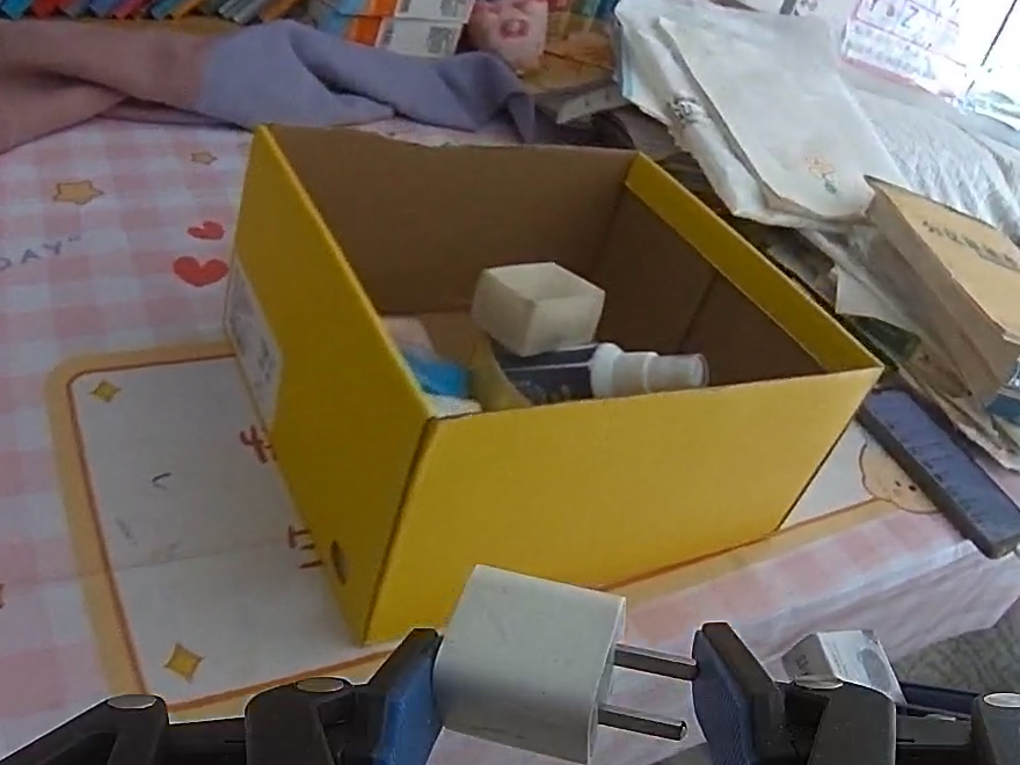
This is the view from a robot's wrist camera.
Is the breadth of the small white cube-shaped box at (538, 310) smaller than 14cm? Yes.
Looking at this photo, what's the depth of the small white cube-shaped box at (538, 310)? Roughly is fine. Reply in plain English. Looks like 40cm.
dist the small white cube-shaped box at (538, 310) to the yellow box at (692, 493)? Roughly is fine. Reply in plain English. Looks like 11cm.
